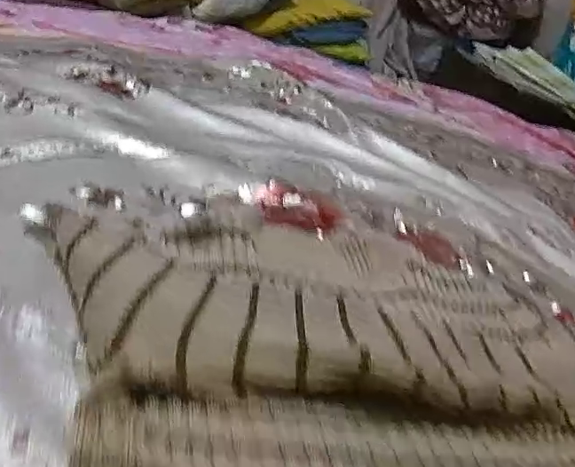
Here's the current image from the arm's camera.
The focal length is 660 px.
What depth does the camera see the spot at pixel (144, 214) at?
Close to 47.3 cm.
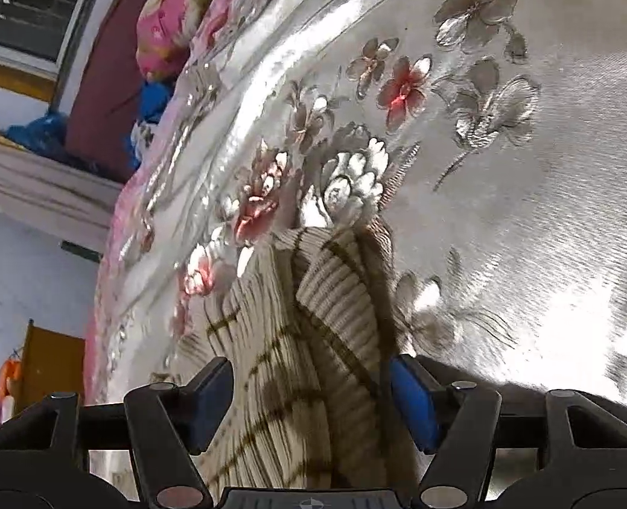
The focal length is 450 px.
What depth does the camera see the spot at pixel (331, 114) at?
Close to 27.3 cm.
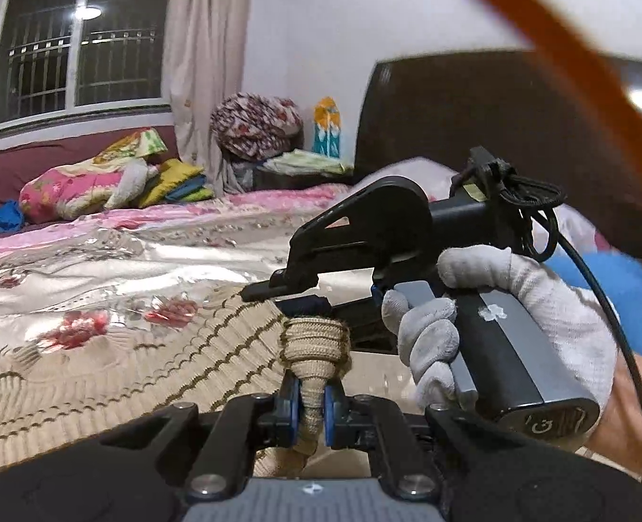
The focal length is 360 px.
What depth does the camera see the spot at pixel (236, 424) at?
Close to 8.0 cm.
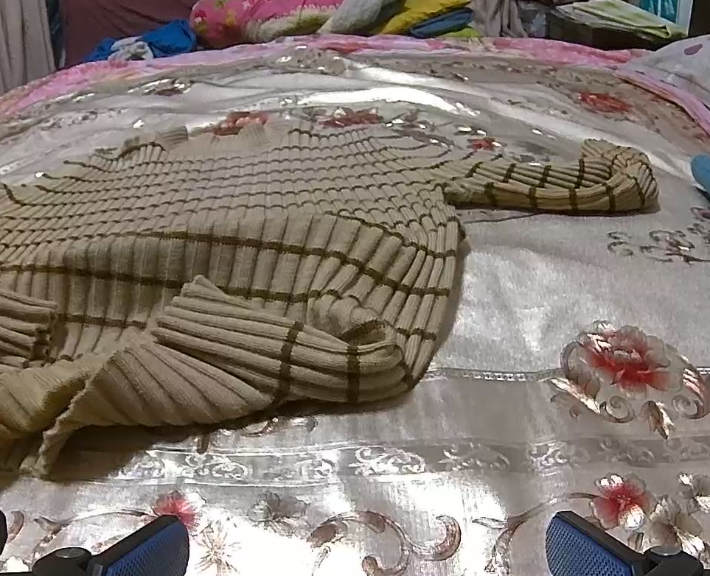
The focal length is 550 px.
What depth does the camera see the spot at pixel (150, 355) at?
Close to 22.9 cm.
